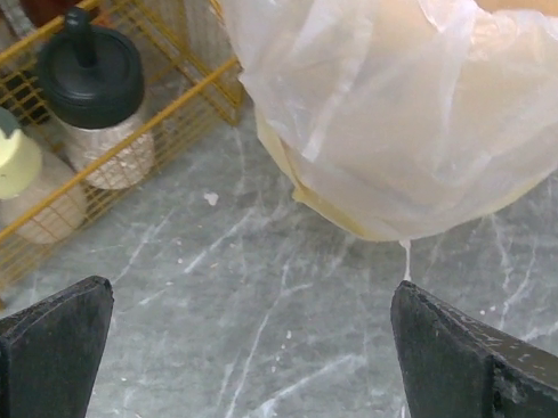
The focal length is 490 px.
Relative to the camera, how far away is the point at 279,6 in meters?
0.252

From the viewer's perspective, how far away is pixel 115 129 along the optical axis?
314 mm

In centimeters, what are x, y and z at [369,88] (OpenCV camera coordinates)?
(4.6, -6.2, 25.6)

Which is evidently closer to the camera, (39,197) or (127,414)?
(39,197)

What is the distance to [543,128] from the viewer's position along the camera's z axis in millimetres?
249

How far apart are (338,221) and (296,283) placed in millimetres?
74

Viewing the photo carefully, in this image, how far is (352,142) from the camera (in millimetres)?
291

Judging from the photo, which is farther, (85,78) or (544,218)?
(544,218)

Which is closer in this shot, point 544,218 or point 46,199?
point 46,199

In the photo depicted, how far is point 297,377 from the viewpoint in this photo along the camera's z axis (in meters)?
0.400

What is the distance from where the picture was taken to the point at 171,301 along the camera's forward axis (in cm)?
40.7

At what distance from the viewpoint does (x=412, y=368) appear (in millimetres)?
125

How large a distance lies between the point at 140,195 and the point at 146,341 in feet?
0.413

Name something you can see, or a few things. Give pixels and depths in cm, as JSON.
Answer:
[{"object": "bin liner", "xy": [461, 89], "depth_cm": 23.1}]

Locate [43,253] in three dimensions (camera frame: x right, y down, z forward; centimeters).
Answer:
(-19.7, 3.7, 40.6)

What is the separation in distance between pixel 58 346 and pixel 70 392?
0.046 ft

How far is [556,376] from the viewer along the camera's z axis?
0.076m

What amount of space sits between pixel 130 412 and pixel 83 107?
23.6 centimetres
